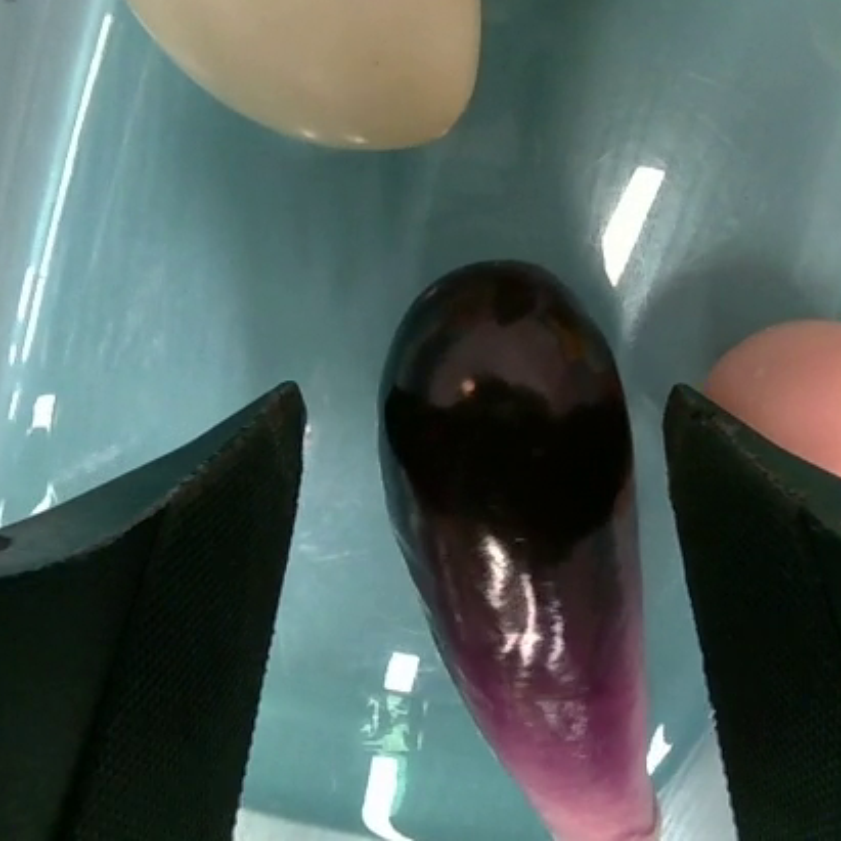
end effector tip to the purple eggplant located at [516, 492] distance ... 0.8 inches
